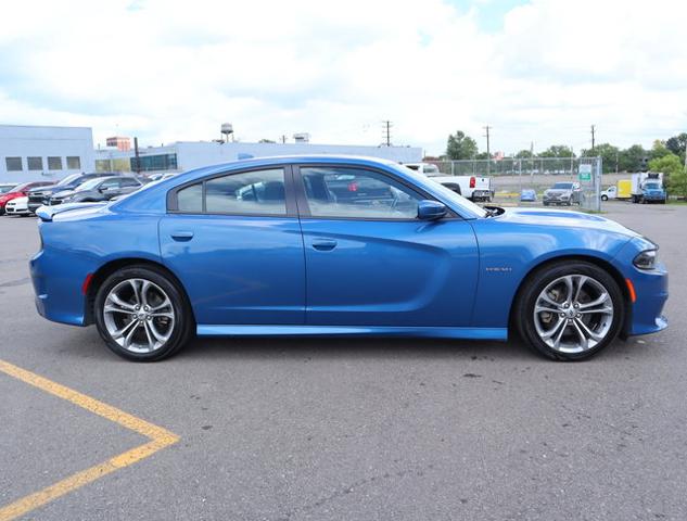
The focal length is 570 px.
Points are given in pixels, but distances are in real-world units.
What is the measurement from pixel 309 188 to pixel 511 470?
2.45m

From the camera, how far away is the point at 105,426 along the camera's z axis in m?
3.35

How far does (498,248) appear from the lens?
4.09 m

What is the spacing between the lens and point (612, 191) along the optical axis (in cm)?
4238

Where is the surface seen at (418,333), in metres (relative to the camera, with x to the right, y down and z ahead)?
(0.55, 0.54, 4.25)

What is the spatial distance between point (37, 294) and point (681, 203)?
39454 millimetres

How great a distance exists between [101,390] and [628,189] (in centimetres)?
4268

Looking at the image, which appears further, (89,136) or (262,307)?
(89,136)

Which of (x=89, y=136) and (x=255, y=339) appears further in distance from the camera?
(x=89, y=136)

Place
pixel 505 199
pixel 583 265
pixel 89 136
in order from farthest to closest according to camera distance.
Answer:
pixel 89 136 → pixel 505 199 → pixel 583 265

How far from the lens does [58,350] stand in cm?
479

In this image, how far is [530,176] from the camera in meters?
37.7

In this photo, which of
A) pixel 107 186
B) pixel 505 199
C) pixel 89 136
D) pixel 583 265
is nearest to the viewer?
pixel 583 265

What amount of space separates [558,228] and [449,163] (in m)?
35.6

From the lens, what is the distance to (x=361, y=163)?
436 cm

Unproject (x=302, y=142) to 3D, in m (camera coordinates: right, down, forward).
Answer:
(-5.17, -14.77, 72.06)

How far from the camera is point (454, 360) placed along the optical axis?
4.30 meters

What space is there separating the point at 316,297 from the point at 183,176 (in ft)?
4.72

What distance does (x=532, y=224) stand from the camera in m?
4.22

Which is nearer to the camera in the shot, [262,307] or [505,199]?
[262,307]

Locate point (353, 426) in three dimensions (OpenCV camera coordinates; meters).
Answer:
(0.06, 0.95, 3.29)

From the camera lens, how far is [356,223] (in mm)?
4199

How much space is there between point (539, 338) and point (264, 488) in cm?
243
